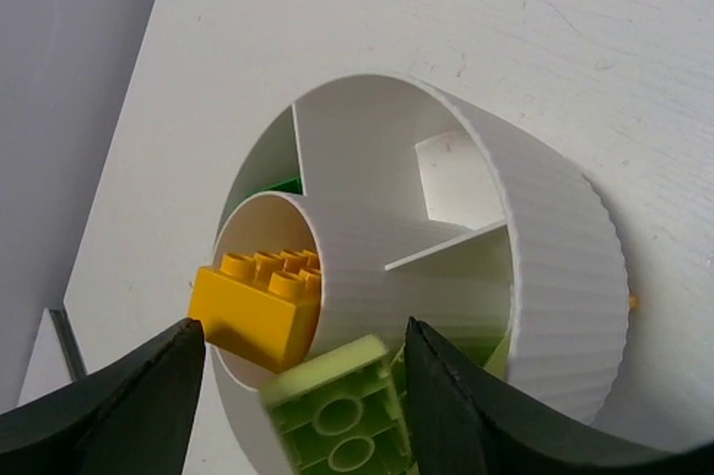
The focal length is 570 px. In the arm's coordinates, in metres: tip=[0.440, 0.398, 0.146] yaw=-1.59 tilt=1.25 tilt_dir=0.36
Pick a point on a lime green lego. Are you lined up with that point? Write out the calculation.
Lime green lego: at (335, 410)
Spot straight below the gripper: (303, 334)
Gap right in the image ≈ 0.007 m
Gap up in the image ≈ -0.019 m
Image right, in the arm's axes = (cos(yaw), sin(yaw)) = (cos(-1.59), sin(-1.59)) = (-0.019, -1.000)
Image up, in the arm's axes = (-sin(yaw), cos(yaw)) = (1.000, -0.019)
Move = gap right * image right + gap up * image up = 0.007 * (-0.019, -1.000) + (-0.019) * (1.000, -0.019) = (-0.019, -0.007) m
New position = tip + move = (0.440, 0.398) + (-0.019, -0.007) = (0.421, 0.391) m
Distance to move = sqrt((-0.019)^2 + (-0.007)^2) = 0.02025 m
Lined up (within 0.02 m)? 0.02025 >= 0.02, so no
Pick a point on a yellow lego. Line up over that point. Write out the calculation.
Yellow lego: at (258, 304)
Spot straight below the gripper: (303, 334)
Gap right in the image ≈ -0.004 m
Gap up in the image ≈ 0.008 m
Image right, in the arm's axes = (cos(yaw), sin(yaw)) = (cos(-1.59), sin(-1.59)) = (-0.019, -1.000)
Image up, in the arm's axes = (-sin(yaw), cos(yaw)) = (1.000, -0.019)
Move = gap right * image right + gap up * image up = -0.004 * (-0.019, -1.000) + 0.008 * (1.000, -0.019) = (0.008, 0.004) m
New position = tip + move = (0.440, 0.398) + (0.008, 0.004) = (0.448, 0.402) m
Distance to move = sqrt(0.008^2 + 0.004^2) = 0.009 m
Already lined up (within 0.02 m)? 0.009 < 0.02, so yes
